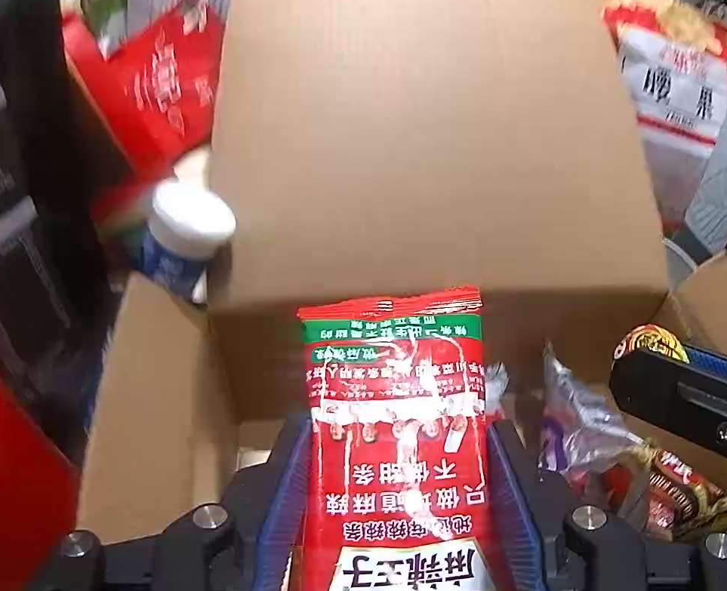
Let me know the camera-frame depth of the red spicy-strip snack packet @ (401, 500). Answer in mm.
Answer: The depth is 104 mm.
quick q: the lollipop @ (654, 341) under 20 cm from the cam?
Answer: yes
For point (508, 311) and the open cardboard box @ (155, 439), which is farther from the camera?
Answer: I'd go with point (508, 311).
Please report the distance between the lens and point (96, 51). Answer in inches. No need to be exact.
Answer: Its depth is about 6 in.
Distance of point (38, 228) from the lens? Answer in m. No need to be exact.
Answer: 0.15 m.
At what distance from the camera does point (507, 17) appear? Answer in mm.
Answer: 219 mm or so.
